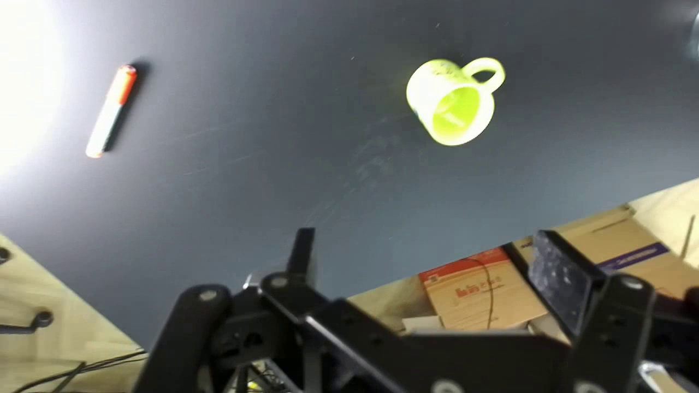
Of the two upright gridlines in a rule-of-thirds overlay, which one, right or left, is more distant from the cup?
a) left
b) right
a)
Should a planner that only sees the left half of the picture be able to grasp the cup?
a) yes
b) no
b)
